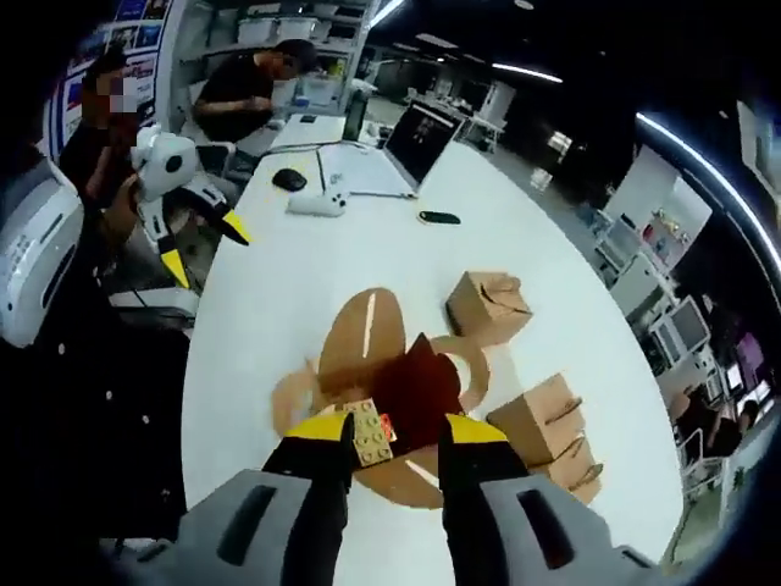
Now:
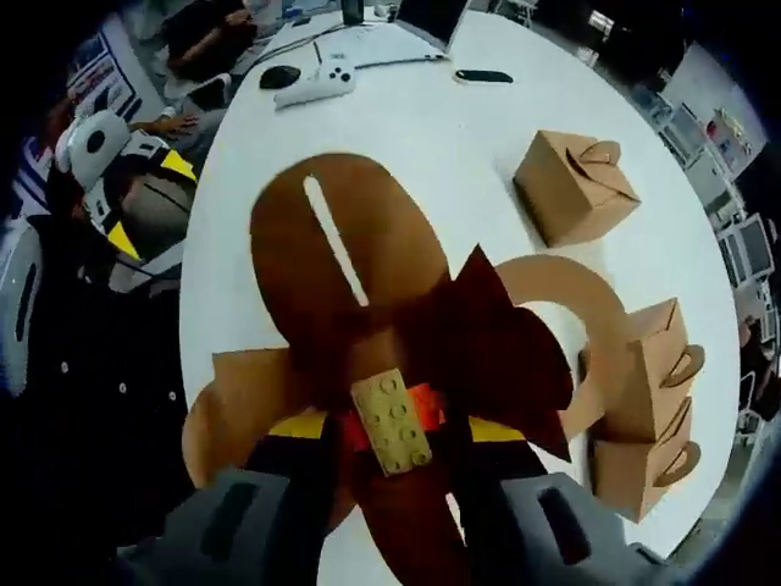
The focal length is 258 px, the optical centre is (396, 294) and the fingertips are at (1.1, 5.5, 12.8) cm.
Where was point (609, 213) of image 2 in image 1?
[506, 322]
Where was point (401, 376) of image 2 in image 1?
[373, 403]
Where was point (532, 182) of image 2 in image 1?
[457, 304]
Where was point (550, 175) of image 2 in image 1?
[468, 300]
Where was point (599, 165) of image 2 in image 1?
[503, 292]
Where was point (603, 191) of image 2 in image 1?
[503, 309]
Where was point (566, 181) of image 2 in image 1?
[478, 304]
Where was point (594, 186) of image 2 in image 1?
[497, 307]
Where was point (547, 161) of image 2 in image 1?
[467, 292]
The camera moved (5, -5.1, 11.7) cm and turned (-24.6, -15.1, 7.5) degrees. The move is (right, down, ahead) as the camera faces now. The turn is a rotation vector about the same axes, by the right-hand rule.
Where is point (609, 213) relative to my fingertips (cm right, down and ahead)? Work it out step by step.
Same point in image 1: (506, 322)
Lens distortion: too large to triangulate
Depth ≈ 16.6 cm
Right of the camera ≈ 19.5 cm
Down from the camera ≈ -7.4 cm
Offset = (right, down, depth) - fingertips = (19.5, -7.4, 16.6) - (1.1, 5.5, 12.8) = (18.4, -12.9, 3.8) cm
Would closing now pinch that exact spot? no
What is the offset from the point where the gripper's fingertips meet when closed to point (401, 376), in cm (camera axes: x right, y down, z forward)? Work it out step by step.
Same point in image 1: (373, 403)
Lens distortion: too large to triangulate
Depth ≈ 13.7 cm
Right of the camera = (x - centre x) × depth / focal length = (401 - 396) × 13.7 / 258 = 0.3 cm
Down from the camera = (y - centre y) × depth / focal length = (376 - 294) × 13.7 / 258 = 4.4 cm
Offset = (right, down, depth) - fingertips = (0.3, 4.4, 13.7) - (1.1, 5.5, 12.8) = (-0.8, -1.1, 0.9) cm
Would closing now pinch that exact spot? maybe
